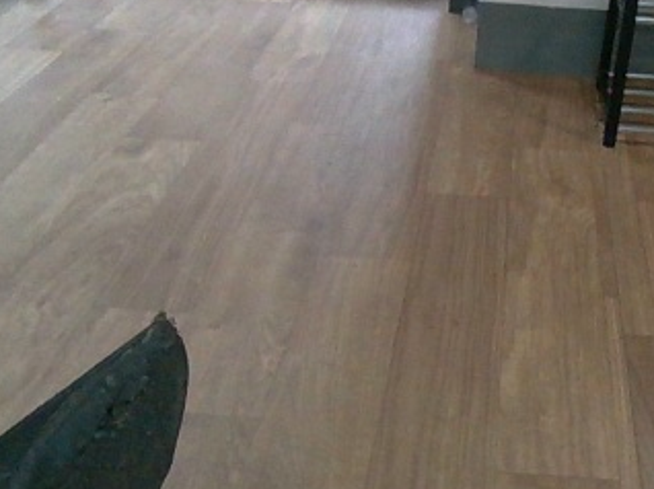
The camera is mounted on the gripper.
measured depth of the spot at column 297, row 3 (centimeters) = 167.3
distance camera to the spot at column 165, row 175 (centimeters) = 113.0
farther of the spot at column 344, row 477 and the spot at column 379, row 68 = spot at column 379, row 68
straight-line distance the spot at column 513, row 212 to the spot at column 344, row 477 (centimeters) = 43.4
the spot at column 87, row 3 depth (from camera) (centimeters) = 172.0
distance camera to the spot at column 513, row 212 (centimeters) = 100.7
